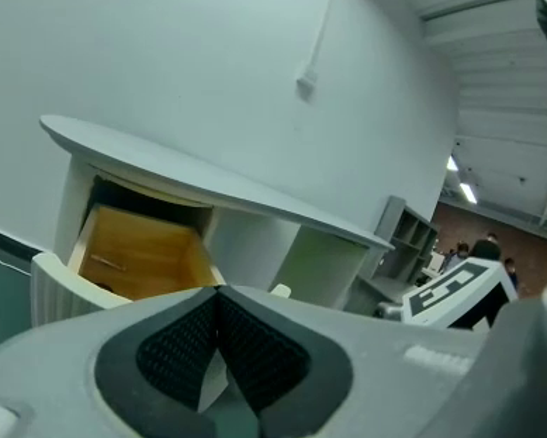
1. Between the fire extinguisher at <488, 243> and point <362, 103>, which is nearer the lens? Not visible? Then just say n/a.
n/a
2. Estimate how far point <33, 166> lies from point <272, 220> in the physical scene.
Approx. 111.3 cm
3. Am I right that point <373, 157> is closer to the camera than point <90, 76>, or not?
Nope
